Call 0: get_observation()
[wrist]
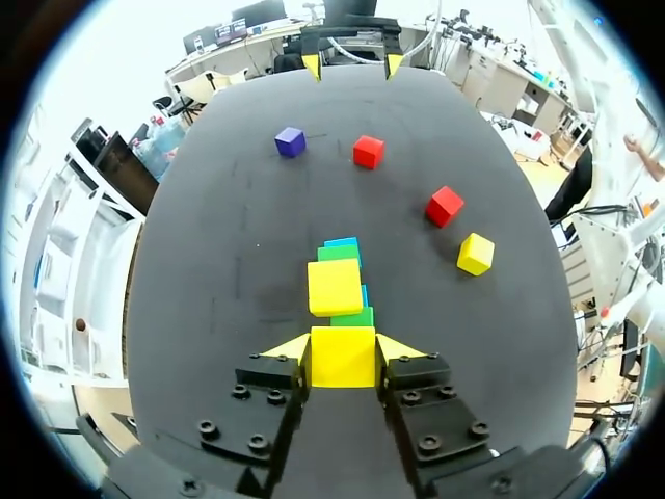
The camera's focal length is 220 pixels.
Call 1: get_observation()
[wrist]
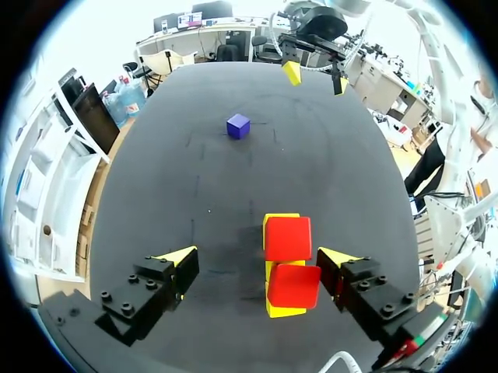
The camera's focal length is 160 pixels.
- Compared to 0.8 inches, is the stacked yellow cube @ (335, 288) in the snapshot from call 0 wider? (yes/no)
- Yes.
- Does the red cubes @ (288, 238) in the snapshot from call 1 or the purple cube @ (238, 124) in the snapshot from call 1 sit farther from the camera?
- It would be the purple cube.
